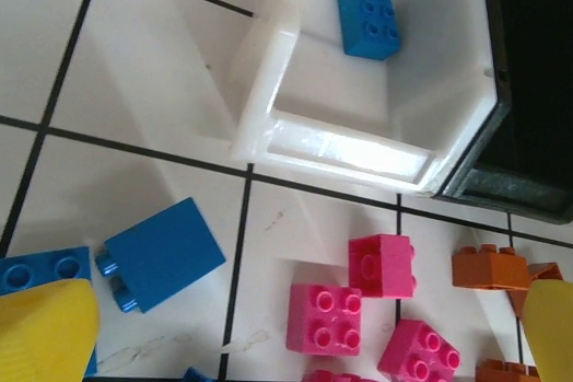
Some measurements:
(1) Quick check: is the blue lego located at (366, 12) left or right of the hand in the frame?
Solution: right
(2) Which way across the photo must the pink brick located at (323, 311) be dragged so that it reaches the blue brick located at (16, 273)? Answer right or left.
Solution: left
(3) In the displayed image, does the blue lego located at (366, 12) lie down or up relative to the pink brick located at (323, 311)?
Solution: up
